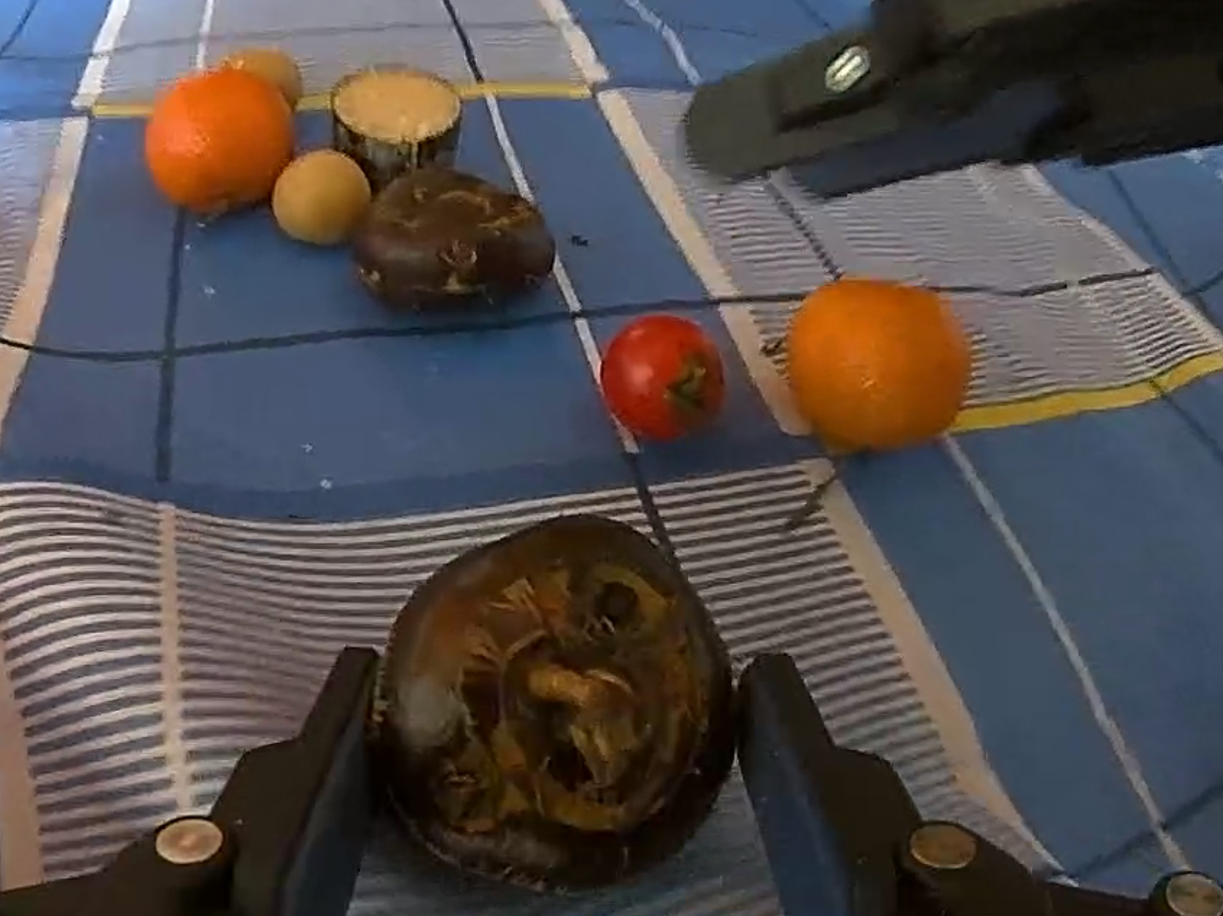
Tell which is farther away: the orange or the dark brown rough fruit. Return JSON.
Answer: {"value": "orange"}
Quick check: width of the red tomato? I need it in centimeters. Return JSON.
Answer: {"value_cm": 2.5}
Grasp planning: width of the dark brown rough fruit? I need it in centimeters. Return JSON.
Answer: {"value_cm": 4.7}
